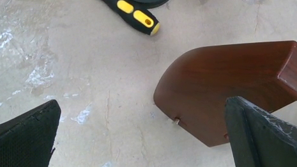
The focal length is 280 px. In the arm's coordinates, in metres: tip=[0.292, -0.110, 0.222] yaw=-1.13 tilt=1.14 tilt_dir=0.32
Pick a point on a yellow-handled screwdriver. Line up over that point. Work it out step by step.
Yellow-handled screwdriver: at (125, 12)
Spot straight below the gripper: (111, 123)
Offset right in the picture ≈ 0.008 m
Offset up in the picture ≈ 0.139 m
Picture right, in the arm's axes = (cos(yaw), sin(yaw)) = (cos(-1.13), sin(-1.13)) = (0.427, -0.904)
Picture up, in the arm's axes = (-sin(yaw), cos(yaw)) = (0.904, 0.427)
Move = offset right × picture right + offset up × picture up = 0.008 × (0.427, -0.904) + 0.139 × (0.904, 0.427) = (0.129, 0.052) m
New position = tip + move = (0.292, -0.110) + (0.129, 0.052) = (0.421, -0.058) m
Length of the move = √(0.129² + 0.052²) = 0.139 m
Lined up already (within 0.02 m)? 0.139 ≥ 0.02, so no
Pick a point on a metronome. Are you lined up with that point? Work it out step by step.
Metronome: at (234, 83)
Spot straight below the gripper: (111, 123)
Offset right in the picture ≈ 0.085 m
Offset up in the picture ≈ 0.025 m
Picture right, in the arm's axes = (cos(yaw), sin(yaw)) = (cos(-1.13), sin(-1.13)) = (0.427, -0.904)
Picture up, in the arm's axes = (-sin(yaw), cos(yaw)) = (0.904, 0.427)
Move = offset right × picture right + offset up × picture up = 0.085 × (0.427, -0.904) + 0.025 × (0.904, 0.427) = (0.059, -0.066) m
New position = tip + move = (0.292, -0.110) + (0.059, -0.066) = (0.351, -0.176) m
Length of the move = √(0.059² + (-0.066)²) = 0.089 m
Lined up (within 0.02 m)? 0.089 ≥ 0.02, so no
